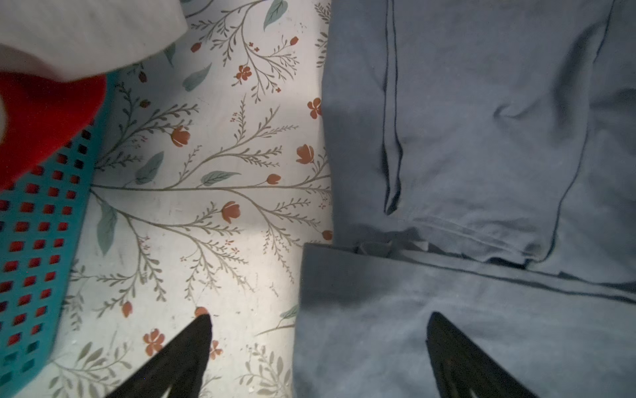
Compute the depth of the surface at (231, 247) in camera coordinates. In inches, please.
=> 6.9 inches
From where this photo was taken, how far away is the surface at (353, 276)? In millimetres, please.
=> 135 millimetres
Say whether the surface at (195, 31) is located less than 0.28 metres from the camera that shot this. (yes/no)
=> Yes
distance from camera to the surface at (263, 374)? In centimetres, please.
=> 16.5 centimetres
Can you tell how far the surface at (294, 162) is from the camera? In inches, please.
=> 7.3 inches
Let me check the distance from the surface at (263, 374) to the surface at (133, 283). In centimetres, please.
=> 11.9 centimetres
